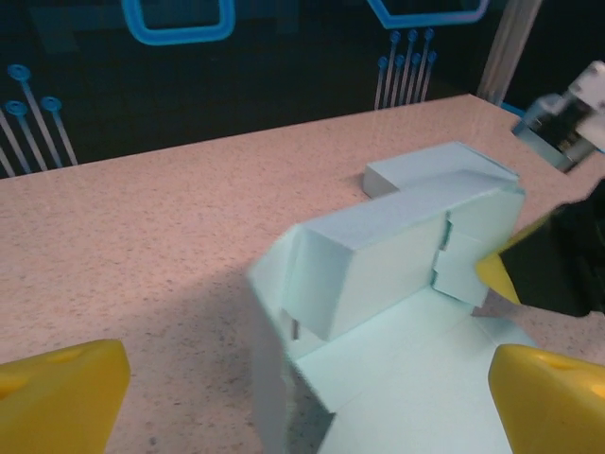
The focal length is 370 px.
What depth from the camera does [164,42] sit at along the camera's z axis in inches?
18.43

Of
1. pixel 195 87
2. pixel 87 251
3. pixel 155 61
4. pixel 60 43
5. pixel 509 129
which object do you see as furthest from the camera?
pixel 509 129

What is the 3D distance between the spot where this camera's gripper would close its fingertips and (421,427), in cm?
17.0

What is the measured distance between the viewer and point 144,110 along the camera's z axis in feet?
1.650

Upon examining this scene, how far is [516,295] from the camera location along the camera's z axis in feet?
0.780

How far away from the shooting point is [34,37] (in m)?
0.409

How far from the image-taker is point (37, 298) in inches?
12.81

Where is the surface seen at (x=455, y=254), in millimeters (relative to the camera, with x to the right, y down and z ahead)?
(114, 21, 274)

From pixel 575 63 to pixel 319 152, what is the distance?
0.486m

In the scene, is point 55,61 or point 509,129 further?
point 509,129

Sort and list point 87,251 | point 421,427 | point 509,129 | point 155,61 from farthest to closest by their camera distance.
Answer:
point 509,129 > point 155,61 > point 87,251 > point 421,427

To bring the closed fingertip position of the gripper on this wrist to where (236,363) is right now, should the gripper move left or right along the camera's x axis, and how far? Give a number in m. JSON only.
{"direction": "left", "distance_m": 0.052}

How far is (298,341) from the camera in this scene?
22.7 cm

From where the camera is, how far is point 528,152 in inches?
22.54

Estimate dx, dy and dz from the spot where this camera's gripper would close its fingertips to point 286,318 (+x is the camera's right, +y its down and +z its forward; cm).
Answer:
(-1.0, 1.6, 11.1)

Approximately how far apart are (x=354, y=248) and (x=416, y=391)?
0.135 meters

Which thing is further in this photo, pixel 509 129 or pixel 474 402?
pixel 509 129

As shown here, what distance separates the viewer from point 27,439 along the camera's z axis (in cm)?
6.3

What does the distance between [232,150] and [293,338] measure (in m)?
0.383

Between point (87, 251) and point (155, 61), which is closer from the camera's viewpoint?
point (87, 251)

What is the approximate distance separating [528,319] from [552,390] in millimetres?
301

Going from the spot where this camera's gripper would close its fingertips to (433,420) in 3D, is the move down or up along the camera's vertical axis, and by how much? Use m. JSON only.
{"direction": "down", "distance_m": 0.085}

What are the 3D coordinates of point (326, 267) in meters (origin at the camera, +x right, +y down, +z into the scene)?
(0.011, 0.019, 0.168)

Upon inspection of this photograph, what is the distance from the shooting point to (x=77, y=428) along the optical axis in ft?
0.248

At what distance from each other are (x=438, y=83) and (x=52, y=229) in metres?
0.685

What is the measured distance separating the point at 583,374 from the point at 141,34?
0.530m

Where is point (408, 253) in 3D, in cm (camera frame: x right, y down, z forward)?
(7.4, 1.9, 25.7)
